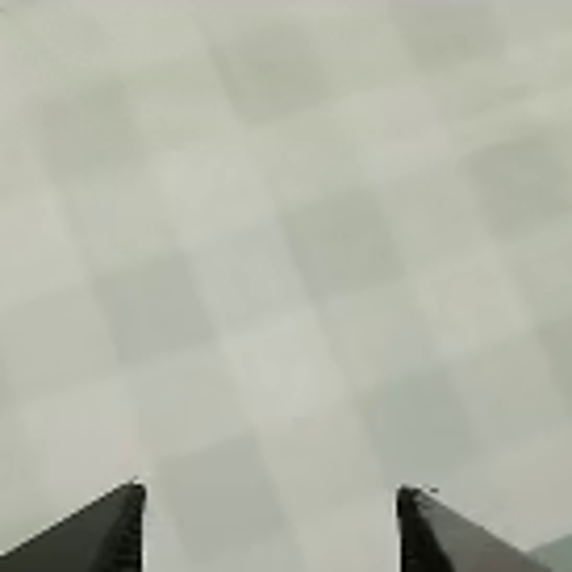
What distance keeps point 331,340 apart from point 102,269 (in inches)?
3.46

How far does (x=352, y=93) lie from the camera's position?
0.40m

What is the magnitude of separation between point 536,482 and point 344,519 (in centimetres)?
7.1

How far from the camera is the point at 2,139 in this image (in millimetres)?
381

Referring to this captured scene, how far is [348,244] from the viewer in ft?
1.25

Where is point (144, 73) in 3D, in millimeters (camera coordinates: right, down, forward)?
(-55, -82, 396)

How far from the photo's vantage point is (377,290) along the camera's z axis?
0.38 metres

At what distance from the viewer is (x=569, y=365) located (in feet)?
1.22

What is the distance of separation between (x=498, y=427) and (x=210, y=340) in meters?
0.11

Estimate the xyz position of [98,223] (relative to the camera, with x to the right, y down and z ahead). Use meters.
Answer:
(-0.069, -0.023, 0.374)

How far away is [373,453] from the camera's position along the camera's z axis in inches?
13.98

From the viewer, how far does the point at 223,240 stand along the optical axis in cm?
37.7

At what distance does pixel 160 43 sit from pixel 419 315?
0.15 metres

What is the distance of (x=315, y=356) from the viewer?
1.198ft

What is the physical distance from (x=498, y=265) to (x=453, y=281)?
1.9cm

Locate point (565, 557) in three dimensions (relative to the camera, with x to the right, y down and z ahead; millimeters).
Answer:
(99, 96, 349)

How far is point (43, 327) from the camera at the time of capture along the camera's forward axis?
1.181ft

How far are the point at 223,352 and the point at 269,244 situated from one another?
1.79 inches
